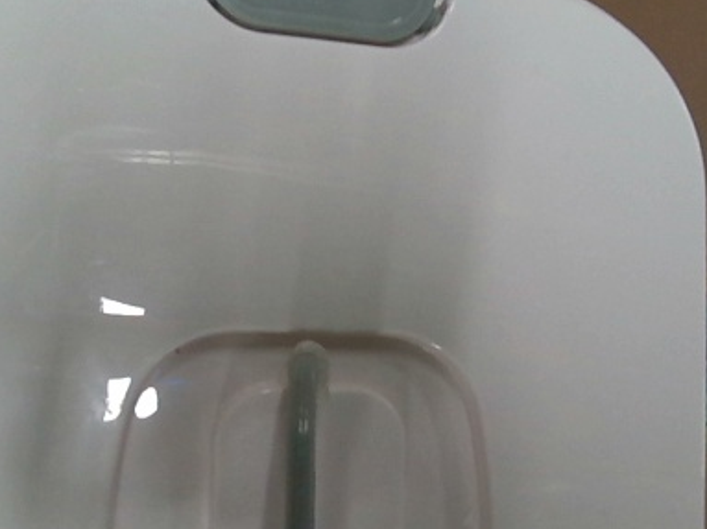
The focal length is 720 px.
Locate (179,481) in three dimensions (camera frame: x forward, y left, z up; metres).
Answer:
(0.184, 0.046, -0.058)

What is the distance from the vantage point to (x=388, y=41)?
17.9cm

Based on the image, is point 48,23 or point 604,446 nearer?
point 48,23

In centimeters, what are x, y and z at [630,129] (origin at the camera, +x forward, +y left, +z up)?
(18.5, -7.0, 3.4)

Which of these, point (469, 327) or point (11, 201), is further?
point (469, 327)

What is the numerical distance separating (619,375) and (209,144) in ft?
0.40

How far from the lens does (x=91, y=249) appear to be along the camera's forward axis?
0.18m

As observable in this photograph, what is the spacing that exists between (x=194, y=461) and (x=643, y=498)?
0.12m

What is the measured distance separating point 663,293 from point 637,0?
0.43m

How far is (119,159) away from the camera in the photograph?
0.18 m

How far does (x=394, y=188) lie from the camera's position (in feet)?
0.62

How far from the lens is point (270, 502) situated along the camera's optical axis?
184 mm

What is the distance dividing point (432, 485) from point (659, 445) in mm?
62

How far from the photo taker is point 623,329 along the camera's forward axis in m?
0.19

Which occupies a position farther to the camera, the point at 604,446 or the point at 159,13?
the point at 604,446

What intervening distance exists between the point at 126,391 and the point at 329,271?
0.06 metres

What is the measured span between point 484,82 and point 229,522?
132 millimetres

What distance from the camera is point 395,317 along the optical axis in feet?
0.64

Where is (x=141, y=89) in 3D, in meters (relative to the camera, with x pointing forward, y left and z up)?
(0.172, 0.050, 0.041)

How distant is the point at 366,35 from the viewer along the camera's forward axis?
0.582ft

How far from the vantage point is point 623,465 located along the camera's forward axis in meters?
0.19
